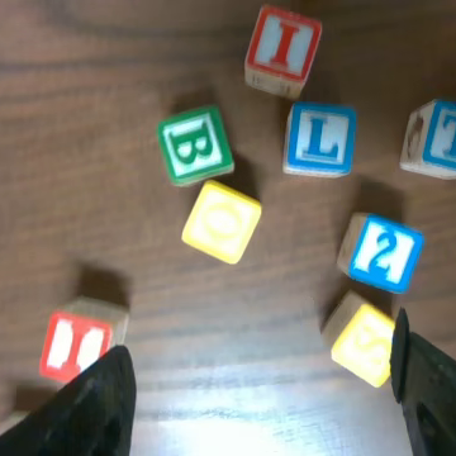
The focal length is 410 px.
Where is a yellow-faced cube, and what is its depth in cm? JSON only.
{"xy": [359, 329], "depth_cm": 19.5}
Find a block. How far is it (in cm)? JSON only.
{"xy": [224, 217], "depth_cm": 19.1}
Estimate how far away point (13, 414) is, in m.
0.228
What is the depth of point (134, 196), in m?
0.223
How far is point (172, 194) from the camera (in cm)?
22.3
